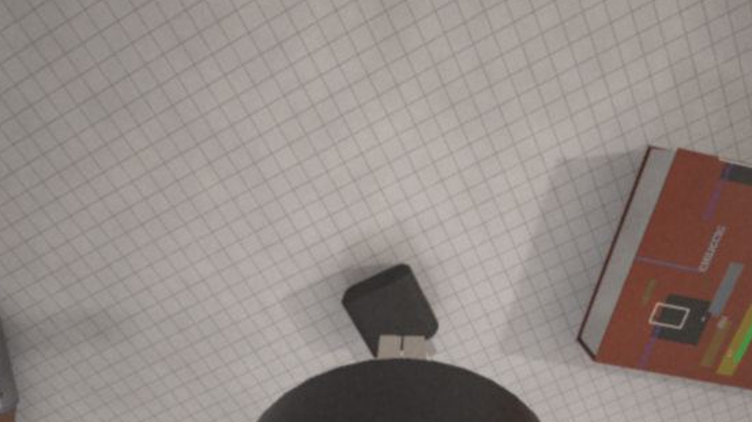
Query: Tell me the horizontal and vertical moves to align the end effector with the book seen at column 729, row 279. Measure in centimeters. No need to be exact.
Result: right by 18 / up by 1
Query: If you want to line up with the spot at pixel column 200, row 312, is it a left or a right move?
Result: left
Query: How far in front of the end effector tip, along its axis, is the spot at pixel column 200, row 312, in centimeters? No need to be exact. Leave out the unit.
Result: 9
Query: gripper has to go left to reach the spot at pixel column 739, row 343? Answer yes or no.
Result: No.
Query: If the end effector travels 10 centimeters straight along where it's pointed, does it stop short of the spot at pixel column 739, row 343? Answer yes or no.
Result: No.
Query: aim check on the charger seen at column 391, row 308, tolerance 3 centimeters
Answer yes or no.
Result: Yes.
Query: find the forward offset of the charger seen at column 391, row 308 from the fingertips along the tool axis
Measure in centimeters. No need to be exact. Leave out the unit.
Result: 6
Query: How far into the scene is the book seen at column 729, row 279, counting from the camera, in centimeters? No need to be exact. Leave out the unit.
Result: 22
